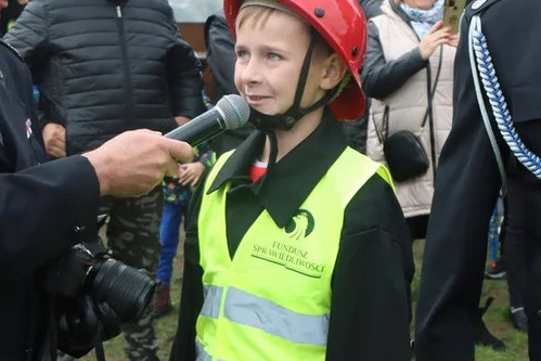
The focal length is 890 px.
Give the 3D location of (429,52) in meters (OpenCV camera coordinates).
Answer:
(0.76, -0.61, 4.18)

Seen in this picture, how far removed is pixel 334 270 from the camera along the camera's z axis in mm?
1833

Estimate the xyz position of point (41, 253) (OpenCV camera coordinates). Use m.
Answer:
(-0.37, 0.12, 1.49)

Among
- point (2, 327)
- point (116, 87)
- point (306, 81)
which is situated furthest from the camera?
point (116, 87)

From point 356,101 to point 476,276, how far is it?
1.66 feet

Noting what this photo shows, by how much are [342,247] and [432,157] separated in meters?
2.72

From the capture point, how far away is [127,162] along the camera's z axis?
1.58 metres

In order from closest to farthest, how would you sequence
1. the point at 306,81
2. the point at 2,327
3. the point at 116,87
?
1. the point at 2,327
2. the point at 306,81
3. the point at 116,87

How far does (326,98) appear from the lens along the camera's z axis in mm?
2023

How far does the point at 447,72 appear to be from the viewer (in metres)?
4.46

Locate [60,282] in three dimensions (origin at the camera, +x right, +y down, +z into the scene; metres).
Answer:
(-0.38, 0.18, 1.65)

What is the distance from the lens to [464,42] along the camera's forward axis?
2.17 metres

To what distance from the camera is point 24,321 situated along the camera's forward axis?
1.67 meters

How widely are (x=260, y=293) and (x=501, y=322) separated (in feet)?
11.1

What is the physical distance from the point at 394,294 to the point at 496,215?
135 inches

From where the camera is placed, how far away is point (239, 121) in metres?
1.79

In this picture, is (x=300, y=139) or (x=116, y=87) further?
(x=116, y=87)

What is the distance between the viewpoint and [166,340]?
4.82 metres

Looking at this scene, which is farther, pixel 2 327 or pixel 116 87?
pixel 116 87

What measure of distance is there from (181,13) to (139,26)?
8342 mm

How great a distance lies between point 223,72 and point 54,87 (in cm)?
76

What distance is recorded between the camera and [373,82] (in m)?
4.33

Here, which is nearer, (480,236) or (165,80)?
(480,236)
